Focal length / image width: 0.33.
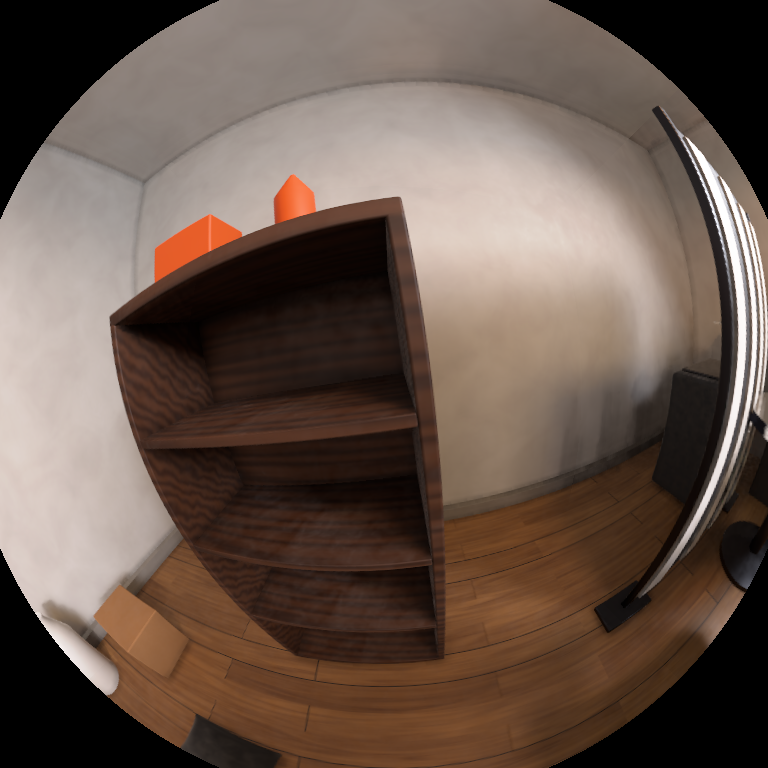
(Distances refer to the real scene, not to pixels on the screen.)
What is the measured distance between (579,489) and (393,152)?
242.4cm

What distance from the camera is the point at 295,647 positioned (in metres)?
0.57

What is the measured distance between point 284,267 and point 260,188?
1280mm

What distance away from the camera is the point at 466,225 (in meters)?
1.08

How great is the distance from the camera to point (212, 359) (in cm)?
61.6

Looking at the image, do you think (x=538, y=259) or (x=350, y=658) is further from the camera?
(x=538, y=259)

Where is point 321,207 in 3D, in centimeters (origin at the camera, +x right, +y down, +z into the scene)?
(-33.0, -93.3, 107.6)

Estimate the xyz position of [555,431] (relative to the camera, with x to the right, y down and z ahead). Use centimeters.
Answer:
(107.4, 29.8, 130.5)

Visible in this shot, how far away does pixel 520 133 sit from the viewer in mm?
888

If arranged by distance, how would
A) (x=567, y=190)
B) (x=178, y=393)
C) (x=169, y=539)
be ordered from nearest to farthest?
(x=178, y=393), (x=567, y=190), (x=169, y=539)

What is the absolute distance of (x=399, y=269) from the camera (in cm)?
27.7

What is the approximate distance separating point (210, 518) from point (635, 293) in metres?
2.58

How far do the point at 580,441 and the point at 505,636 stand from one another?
130.1 centimetres

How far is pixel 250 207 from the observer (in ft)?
3.50

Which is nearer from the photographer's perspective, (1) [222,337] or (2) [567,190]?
(1) [222,337]

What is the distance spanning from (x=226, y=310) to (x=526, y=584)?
63.01 inches

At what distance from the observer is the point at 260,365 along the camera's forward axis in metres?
0.62

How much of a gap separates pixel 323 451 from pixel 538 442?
1310mm

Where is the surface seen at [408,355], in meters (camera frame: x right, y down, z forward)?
(0.030, -0.035, 0.303)

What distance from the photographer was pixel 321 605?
54.3cm

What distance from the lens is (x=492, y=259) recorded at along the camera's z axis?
3.658ft

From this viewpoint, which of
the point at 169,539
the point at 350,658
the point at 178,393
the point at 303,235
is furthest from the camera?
the point at 169,539
